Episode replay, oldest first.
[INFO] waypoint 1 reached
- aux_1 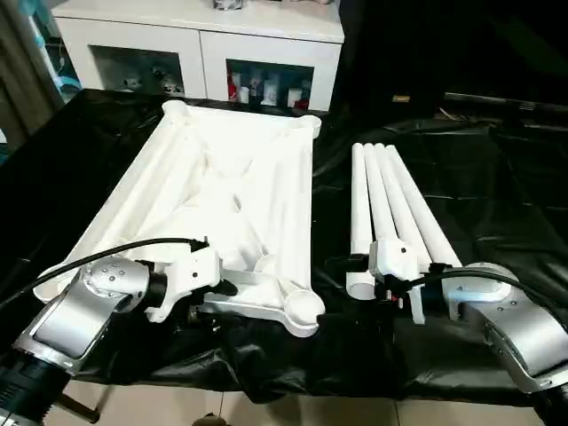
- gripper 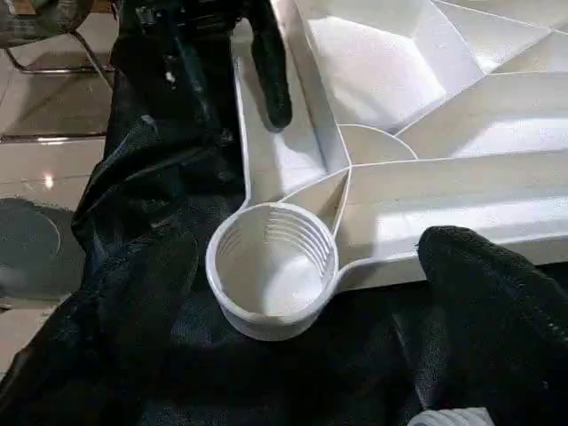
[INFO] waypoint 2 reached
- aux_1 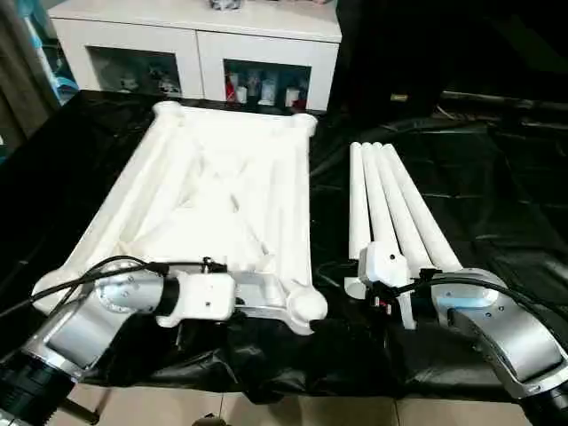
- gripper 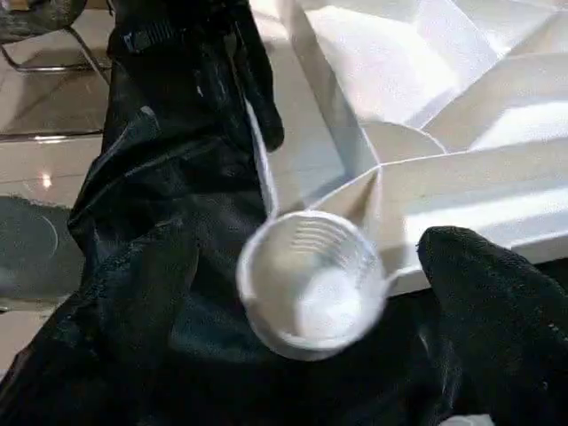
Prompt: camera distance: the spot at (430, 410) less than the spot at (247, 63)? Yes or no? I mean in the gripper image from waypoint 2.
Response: Yes

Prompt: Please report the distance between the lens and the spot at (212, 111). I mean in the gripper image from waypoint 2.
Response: Around 20.8cm

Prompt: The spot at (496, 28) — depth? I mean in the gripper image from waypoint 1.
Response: Around 30.4cm

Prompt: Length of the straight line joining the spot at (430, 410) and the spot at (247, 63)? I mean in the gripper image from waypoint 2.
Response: Around 20.1cm

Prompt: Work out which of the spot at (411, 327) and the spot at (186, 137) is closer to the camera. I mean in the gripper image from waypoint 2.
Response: The spot at (411, 327)

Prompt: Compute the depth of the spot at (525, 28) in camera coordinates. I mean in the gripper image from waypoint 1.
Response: Around 29.8cm

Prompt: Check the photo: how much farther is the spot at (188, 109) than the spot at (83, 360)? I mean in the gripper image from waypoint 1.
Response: Around 16.2cm

